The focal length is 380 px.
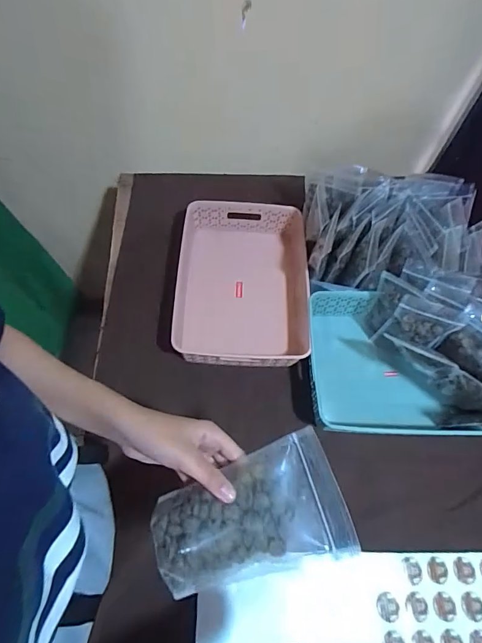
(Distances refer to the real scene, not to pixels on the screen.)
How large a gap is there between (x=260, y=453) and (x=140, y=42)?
0.786m

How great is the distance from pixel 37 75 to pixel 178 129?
13.75 inches

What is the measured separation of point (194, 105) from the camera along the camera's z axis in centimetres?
92.7

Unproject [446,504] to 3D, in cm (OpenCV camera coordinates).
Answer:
(30.8, 27.0, 60.2)

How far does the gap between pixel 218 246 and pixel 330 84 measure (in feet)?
1.604

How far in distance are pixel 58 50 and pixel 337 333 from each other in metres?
0.829

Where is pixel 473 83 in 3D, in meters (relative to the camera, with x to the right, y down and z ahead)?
(0.534, -0.548, 0.822)

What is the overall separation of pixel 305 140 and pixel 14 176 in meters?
0.860

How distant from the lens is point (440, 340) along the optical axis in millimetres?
612

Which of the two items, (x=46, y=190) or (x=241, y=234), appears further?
(x=46, y=190)

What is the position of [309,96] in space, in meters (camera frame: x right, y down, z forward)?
(0.169, -0.561, 0.890)

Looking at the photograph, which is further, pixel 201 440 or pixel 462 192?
pixel 462 192

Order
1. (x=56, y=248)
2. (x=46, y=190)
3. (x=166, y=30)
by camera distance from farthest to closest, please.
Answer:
(x=56, y=248) → (x=46, y=190) → (x=166, y=30)

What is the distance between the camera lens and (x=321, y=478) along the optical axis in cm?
36.1

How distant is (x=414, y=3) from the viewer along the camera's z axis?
2.121 feet

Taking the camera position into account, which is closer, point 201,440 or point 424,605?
point 201,440

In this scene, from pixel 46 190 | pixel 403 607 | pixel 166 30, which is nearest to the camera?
pixel 403 607

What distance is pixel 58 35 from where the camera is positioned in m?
0.718

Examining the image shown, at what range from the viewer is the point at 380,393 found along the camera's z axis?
0.662m

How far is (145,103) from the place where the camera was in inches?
35.51

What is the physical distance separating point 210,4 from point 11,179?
801mm

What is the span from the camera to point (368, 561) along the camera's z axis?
56.4cm

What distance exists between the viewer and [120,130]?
38.40 inches
